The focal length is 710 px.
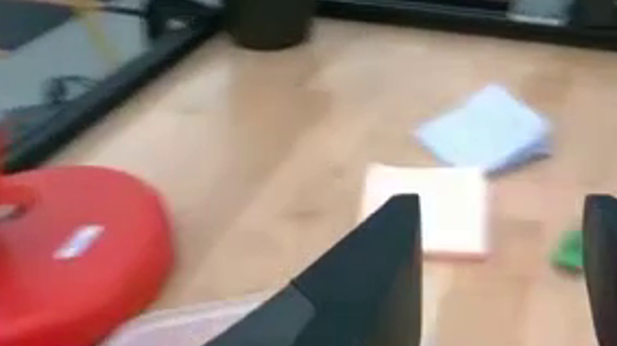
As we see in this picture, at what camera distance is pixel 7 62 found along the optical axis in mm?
2704

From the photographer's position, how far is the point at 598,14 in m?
0.63

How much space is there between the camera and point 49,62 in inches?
105.70

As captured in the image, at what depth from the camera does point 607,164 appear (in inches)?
18.90

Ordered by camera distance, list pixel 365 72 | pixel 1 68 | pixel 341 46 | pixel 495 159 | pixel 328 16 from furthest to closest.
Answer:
pixel 1 68 > pixel 328 16 > pixel 341 46 > pixel 365 72 > pixel 495 159

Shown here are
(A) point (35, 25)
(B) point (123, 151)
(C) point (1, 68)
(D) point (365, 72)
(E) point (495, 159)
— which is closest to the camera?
(E) point (495, 159)

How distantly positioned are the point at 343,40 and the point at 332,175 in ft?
0.77

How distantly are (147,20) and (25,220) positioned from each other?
1.154ft

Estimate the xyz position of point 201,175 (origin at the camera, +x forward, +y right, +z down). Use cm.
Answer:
(50.9, -7.1, 0.0)

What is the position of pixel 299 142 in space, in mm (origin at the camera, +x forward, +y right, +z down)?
(536, -5, -23)

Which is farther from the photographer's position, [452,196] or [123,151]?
[123,151]

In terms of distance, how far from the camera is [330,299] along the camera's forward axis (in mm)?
74

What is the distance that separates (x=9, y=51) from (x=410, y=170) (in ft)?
8.64

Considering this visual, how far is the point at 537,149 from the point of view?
0.48m

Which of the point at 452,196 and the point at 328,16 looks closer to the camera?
the point at 452,196

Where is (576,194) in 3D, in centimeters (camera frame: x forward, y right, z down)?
(45.4, 17.9, 1.6)

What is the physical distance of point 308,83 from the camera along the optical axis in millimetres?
614

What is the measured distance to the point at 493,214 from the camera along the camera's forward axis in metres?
0.45

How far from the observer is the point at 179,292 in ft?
1.36

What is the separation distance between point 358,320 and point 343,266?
0.01 meters

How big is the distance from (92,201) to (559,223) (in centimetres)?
28.1

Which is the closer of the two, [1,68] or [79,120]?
[79,120]

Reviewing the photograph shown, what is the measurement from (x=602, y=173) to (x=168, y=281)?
0.953 ft
